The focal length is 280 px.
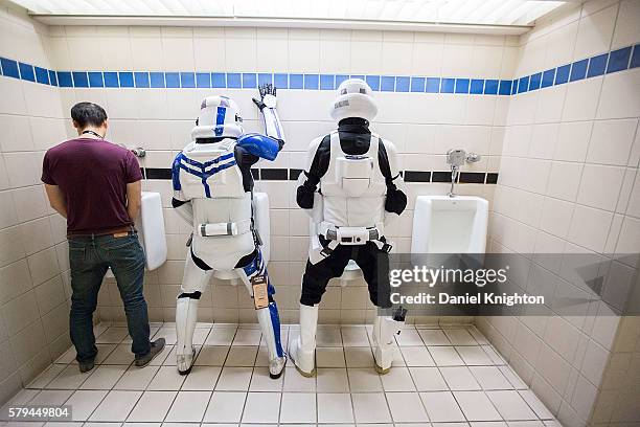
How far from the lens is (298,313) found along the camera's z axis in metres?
2.33

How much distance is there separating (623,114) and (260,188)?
2.01 metres

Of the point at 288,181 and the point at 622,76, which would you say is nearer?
the point at 622,76

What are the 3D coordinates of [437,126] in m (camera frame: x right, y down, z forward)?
(0.85, -0.63, 2.03)

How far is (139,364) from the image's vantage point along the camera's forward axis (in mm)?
1862

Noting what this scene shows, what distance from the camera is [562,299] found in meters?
1.58

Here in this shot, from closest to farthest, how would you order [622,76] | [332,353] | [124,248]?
[622,76] < [124,248] < [332,353]

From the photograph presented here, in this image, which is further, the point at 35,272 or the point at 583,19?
the point at 35,272

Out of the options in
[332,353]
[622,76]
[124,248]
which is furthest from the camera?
[332,353]

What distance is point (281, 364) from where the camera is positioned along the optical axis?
5.91 ft

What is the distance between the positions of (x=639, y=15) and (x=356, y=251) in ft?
5.46

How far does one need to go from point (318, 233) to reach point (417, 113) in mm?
1139

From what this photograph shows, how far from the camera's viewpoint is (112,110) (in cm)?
197

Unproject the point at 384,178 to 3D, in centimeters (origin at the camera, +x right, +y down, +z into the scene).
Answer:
(36, -20, 158)

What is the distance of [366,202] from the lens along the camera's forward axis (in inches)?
62.8

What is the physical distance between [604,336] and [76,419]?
107 inches

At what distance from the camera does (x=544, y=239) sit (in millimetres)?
1694

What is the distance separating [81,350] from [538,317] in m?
2.89

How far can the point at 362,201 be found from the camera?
1591 mm

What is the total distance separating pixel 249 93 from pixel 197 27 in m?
0.52

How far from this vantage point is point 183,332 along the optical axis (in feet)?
5.87

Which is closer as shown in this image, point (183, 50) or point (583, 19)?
point (583, 19)

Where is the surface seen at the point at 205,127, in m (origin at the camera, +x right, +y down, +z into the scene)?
(-0.62, -0.46, 1.51)
